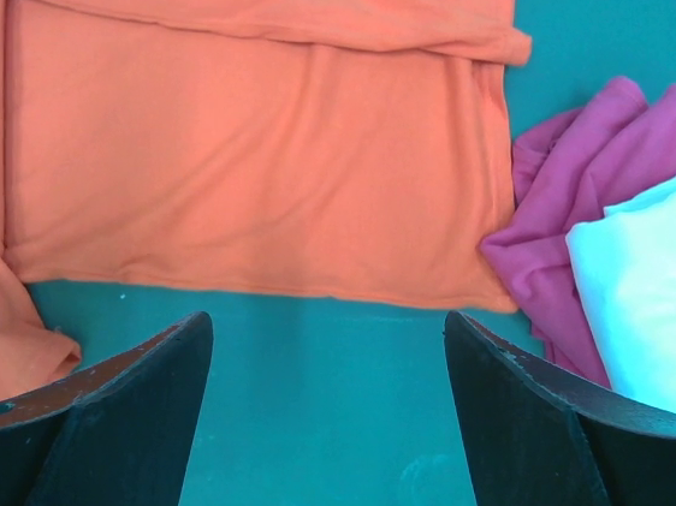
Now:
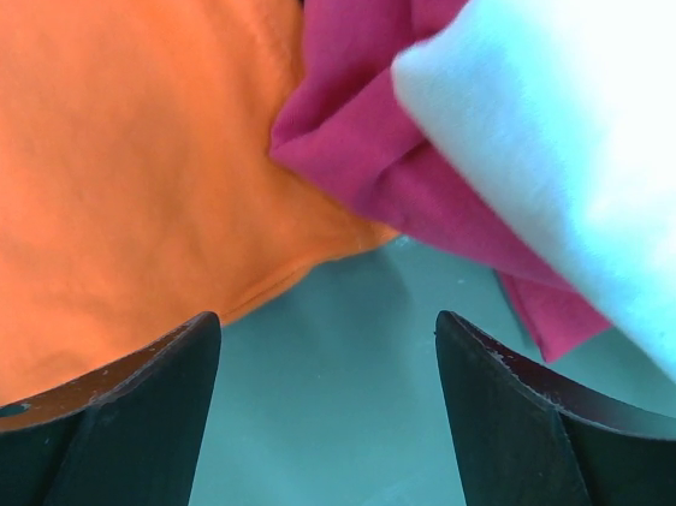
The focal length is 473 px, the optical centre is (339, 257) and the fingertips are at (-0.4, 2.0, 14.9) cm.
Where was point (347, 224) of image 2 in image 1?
[494, 294]
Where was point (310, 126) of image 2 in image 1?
[505, 244]
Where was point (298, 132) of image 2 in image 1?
[498, 245]
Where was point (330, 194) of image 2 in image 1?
[501, 273]
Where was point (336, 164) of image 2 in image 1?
[513, 260]
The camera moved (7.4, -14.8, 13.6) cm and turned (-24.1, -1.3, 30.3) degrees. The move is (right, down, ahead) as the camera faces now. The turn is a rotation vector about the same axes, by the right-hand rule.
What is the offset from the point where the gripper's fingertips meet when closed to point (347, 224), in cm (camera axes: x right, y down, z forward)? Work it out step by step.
Match in image 1: (494, 294)
Lens distortion: small
With the camera's turn undone = (494, 294) rotated by (24.1, 1.3, -30.3) degrees = (463, -1)
Parallax in y = -1 - 224 = -225 px
Pixels from centre = -1 - 257 = -258 px
Depth = (focal length · move down - pixels from centre · move ahead) / parallax = (473 · (-14.8) - (-258) · 13.6) / (-225) = (-7000.4 - (-3508.8)) / (-225) = -3491.6 / (-225) = 15.5 cm
Right of the camera = (x - centre x) · depth / focal length = (347 - 339) · 15.5 / 473 = 0.3 cm
Down from the camera = (y - centre y) · depth / focal length = (224 - 257) · 15.5 / 473 = -1.1 cm
From the fingertips = (right, down, depth) - fingertips = (0.3, -1.1, 15.5) - (-0.4, 2.0, 14.9) = (0.7, -3.1, 0.6) cm
Between the fingers? no
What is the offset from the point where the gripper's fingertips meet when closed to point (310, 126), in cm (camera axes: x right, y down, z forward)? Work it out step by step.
Match in image 1: (505, 244)
Lens distortion: small
With the camera's turn undone = (505, 244) rotated by (24.1, 1.3, -30.3) degrees = (451, -66)
Parallax in y = -66 - 126 = -192 px
Pixels from centre = -66 - 257 = -323 px
Depth = (focal length · move down - pixels from centre · move ahead) / parallax = (473 · (-14.8) - (-323) · 13.6) / (-192) = (-7000.4 - (-4392.8)) / (-192) = -2607.6 / (-192) = 13.6 cm
Right of the camera = (x - centre x) · depth / focal length = (310 - 339) · 13.6 / 473 = -0.8 cm
Down from the camera = (y - centre y) · depth / focal length = (126 - 257) · 13.6 / 473 = -3.8 cm
From the fingertips = (right, down, depth) - fingertips = (-0.8, -3.8, 13.6) - (-0.4, 2.0, 14.9) = (-0.4, -5.8, -1.3) cm
Between the fingers? no
